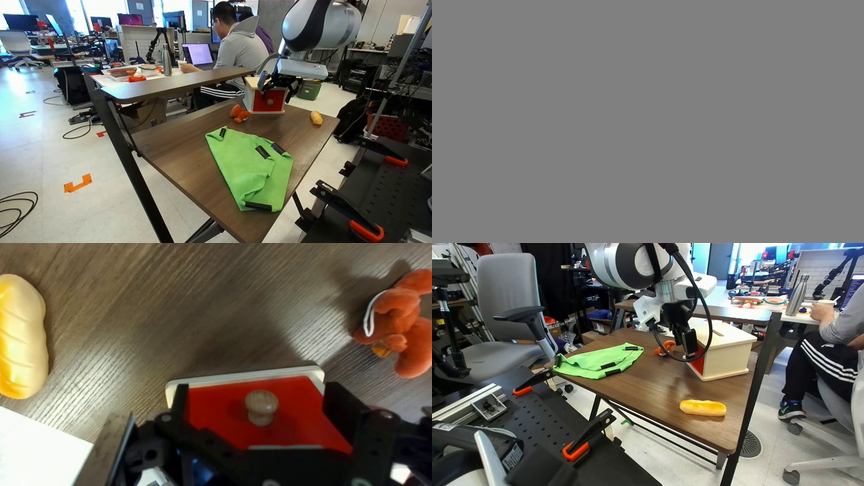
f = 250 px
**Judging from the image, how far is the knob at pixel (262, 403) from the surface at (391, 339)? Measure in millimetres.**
102

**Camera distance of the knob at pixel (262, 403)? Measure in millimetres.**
169

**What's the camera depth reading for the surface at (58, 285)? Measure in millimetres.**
173

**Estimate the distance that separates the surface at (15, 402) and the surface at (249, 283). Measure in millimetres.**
235

